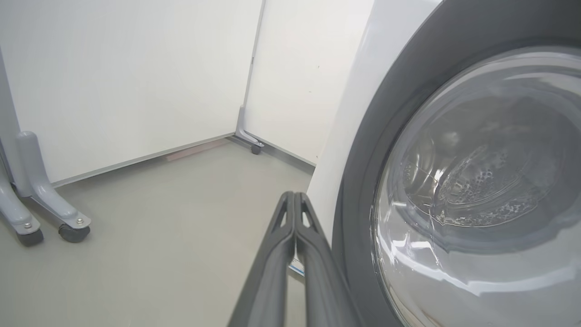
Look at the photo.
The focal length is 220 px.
Looking at this photo, is pixel (264, 17) or pixel (167, 315) farther from where the picture was taken? Answer in JSON. -> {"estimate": "pixel (264, 17)"}
Give me the depth of pixel (262, 189). In centimetres, please. A rough figure will do. Answer in JSON. -> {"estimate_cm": 89}
Please report the distance between the lens and pixel (55, 278). In centimetres, please. A rough figure will do. Answer in JSON. -> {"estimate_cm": 43}
I need to know if pixel (105, 252) is closer than 120 cm to the camera. Answer in JSON. -> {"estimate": true}
Check whether the distance from the camera to pixel (206, 228) exceeds 140 cm. Answer in JSON. -> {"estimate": false}
Need depth of pixel (282, 66) from the camera. In centimetres, please. A rough figure will do. Answer in JSON. -> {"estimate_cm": 99}
